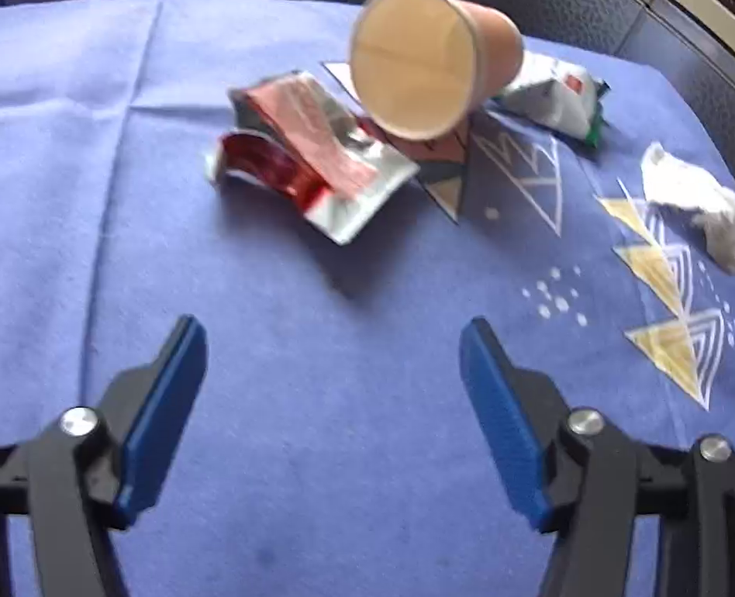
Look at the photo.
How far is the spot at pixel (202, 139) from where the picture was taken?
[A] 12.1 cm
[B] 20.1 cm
B
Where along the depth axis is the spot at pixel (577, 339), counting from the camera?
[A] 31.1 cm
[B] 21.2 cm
B
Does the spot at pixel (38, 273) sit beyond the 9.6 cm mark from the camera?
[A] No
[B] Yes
B
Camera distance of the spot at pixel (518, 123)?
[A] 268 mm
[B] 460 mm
A
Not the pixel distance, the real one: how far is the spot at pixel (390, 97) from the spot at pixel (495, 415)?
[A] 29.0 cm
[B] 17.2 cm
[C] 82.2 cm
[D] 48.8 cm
B
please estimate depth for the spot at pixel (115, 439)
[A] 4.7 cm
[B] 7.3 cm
B
